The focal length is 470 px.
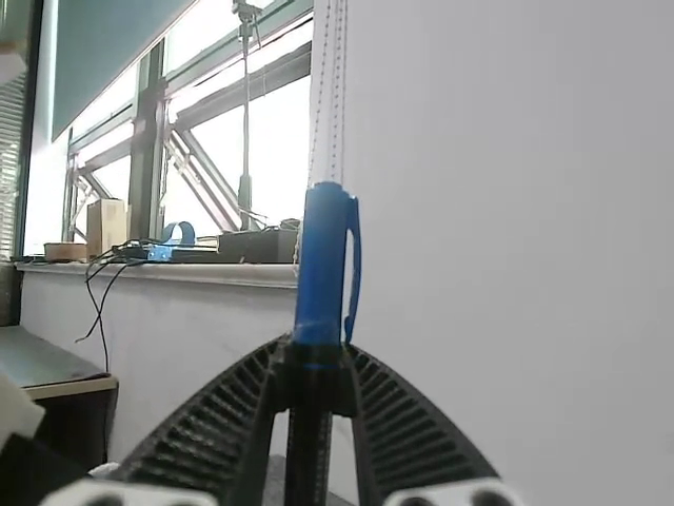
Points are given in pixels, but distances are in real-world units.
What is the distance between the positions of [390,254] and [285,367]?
47.0 cm

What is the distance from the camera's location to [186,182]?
126.3cm

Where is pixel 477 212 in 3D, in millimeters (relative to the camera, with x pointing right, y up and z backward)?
(138, 43, -499)

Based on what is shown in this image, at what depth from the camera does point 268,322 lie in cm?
74.6

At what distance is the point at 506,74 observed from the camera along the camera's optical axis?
49.0 centimetres

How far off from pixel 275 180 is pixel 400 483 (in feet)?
2.990

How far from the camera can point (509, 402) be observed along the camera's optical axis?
1.469 feet

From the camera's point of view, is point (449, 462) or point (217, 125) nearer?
point (449, 462)

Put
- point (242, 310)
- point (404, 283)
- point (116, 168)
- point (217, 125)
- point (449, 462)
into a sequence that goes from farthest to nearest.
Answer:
point (116, 168), point (217, 125), point (242, 310), point (404, 283), point (449, 462)

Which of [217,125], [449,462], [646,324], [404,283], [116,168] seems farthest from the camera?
[116,168]

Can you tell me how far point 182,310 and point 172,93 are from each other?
2.275 feet

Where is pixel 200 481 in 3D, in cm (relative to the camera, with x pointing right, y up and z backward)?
(-2.4, -3.8, -7.9)

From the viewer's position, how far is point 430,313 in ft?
1.724

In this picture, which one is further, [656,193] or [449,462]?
[656,193]

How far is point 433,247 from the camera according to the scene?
21.02 inches

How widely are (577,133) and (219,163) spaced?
0.892m

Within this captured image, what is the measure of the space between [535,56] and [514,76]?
1.00 inches

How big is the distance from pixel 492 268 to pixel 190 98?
1.054 metres

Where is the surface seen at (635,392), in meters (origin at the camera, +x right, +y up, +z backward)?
(0.228, -0.109, -0.375)

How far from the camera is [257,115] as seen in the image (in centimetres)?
101.9

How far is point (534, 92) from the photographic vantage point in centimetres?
46.7

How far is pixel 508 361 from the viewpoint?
454 millimetres
